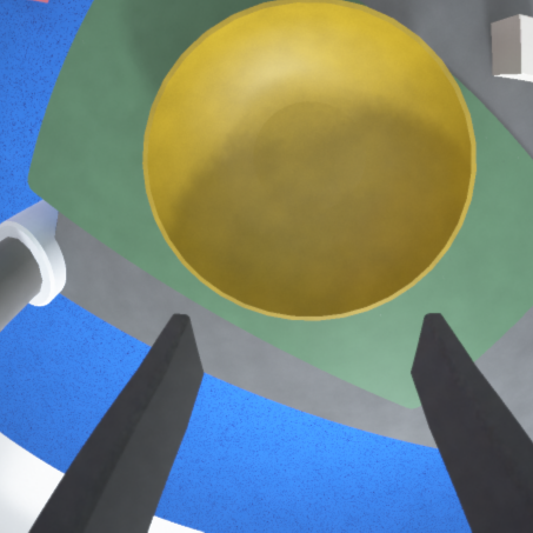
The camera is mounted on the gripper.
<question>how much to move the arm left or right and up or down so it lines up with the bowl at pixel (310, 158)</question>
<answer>Go 0.2 cm right and 2.8 cm up.</answer>
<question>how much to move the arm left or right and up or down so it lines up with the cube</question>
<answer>Go 13.1 cm right and 10.9 cm up.</answer>
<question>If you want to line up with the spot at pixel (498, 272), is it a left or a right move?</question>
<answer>It's right for the spot at pixel (498, 272).</answer>
